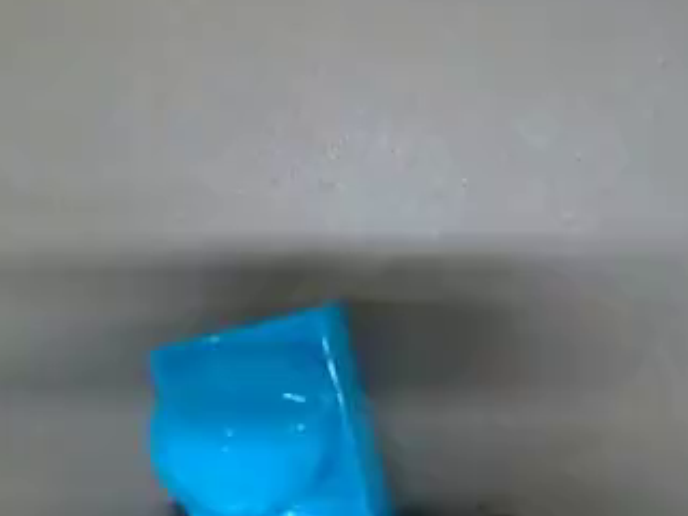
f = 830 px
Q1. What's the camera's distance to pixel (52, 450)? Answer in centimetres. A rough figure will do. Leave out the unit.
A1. 18

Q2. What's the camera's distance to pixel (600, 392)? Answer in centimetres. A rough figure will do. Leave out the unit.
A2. 17

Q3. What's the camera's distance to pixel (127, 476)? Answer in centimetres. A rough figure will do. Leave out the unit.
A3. 18

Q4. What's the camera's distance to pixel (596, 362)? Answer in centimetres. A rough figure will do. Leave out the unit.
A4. 17

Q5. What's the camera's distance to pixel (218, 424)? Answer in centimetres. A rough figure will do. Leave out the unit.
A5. 13

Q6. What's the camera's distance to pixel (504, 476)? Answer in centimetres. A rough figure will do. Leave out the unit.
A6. 18

